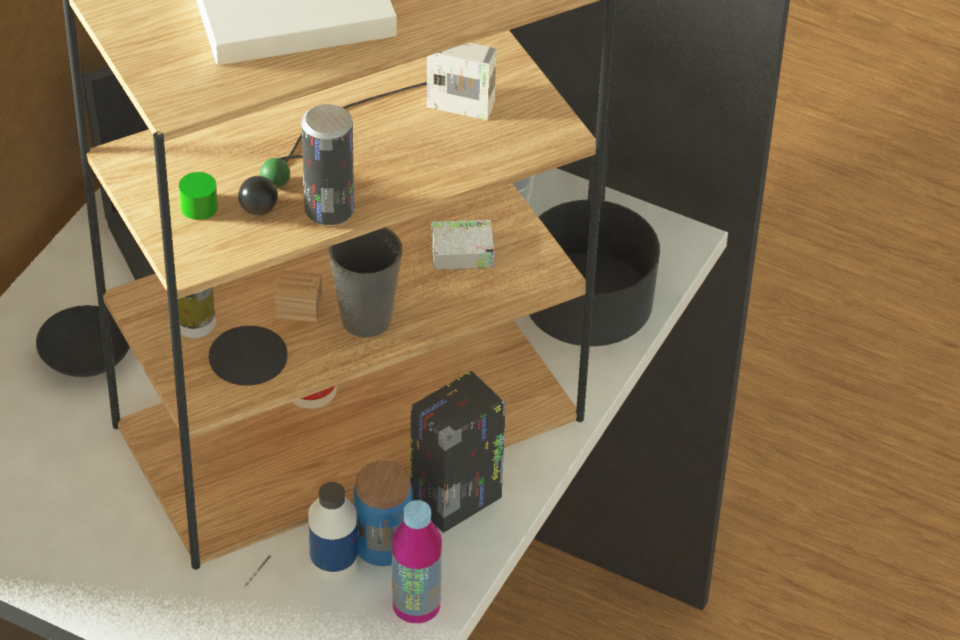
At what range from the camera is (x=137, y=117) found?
11.333ft

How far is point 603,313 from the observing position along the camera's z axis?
132.21 inches

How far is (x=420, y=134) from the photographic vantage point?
299.1 centimetres

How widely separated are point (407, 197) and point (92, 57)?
73.3cm

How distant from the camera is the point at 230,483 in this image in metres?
3.221

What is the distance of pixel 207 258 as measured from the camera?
112.29 inches

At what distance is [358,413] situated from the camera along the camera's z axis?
330.2 cm

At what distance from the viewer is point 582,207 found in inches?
135.96

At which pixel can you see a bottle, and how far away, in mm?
(332,533), 3078 mm

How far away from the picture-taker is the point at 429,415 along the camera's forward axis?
3089 millimetres

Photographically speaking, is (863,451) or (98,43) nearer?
(98,43)

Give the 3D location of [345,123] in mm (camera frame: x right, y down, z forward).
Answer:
(-139, -203, 2803)

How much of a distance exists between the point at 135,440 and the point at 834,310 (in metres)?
1.773

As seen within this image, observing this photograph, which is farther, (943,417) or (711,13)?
(943,417)

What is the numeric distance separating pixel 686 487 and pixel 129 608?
3.923ft

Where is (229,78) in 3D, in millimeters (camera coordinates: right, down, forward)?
(-251, -242, 2713)

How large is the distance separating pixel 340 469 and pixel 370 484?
16.2cm

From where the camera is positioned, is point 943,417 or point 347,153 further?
point 943,417

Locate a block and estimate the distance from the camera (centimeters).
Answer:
[298,295], 307.7 centimeters
